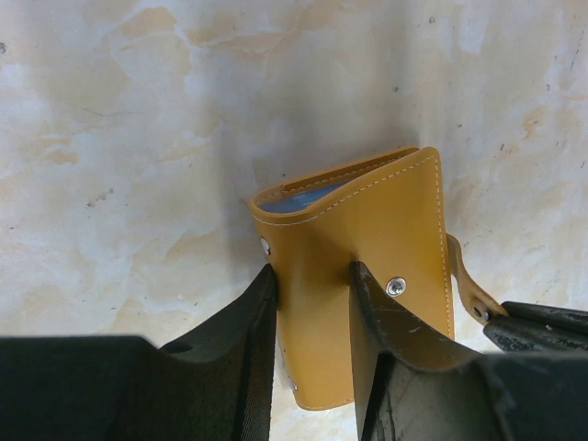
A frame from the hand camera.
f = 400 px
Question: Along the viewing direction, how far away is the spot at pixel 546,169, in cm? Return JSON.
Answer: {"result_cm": 18.7}

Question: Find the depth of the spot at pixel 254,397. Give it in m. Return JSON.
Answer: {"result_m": 0.082}

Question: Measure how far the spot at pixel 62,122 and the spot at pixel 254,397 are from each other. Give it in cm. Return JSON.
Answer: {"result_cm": 9.1}

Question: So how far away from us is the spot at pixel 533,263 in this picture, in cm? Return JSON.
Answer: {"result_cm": 21.4}

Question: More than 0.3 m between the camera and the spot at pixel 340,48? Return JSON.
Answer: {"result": false}

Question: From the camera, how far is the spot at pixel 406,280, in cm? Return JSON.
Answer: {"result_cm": 15.7}

